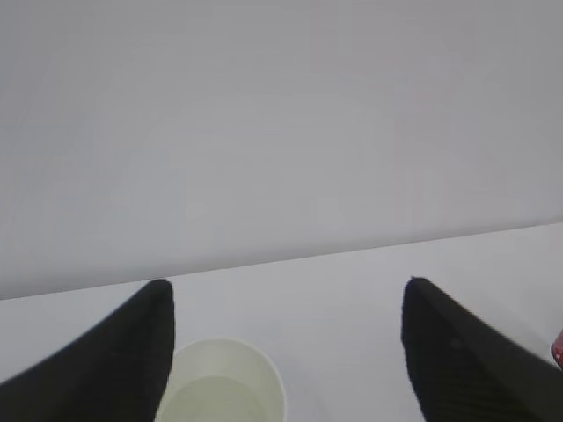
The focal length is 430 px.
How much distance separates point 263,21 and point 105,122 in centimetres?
16.7

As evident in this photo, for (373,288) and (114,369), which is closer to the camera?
(114,369)

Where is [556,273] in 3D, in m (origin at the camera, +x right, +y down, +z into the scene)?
(0.389, 0.109, 0.619)

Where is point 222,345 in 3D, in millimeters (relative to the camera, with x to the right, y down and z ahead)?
(-40, 101, 295)

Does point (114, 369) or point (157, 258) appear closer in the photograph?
point (114, 369)

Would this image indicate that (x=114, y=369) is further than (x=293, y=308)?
No

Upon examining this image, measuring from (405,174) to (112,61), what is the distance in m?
0.369

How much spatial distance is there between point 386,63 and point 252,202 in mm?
210

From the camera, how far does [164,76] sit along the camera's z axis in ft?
1.256

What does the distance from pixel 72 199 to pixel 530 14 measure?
0.524 metres

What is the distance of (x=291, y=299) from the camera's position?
49.1cm

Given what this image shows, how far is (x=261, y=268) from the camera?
0.528m

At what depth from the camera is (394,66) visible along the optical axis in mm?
460

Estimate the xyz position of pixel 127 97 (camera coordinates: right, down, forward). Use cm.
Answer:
(-13.5, -8.7, 38.2)

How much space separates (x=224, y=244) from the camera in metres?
0.522

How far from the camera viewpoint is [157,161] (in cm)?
42.8

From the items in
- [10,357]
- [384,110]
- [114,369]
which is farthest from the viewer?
[384,110]

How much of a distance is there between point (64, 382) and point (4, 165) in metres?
0.377

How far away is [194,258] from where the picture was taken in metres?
0.517

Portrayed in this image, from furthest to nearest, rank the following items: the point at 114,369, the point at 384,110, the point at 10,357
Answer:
1. the point at 384,110
2. the point at 10,357
3. the point at 114,369

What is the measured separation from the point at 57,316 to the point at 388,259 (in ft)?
1.295

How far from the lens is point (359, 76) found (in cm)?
45.1

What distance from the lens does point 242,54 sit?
0.395 meters
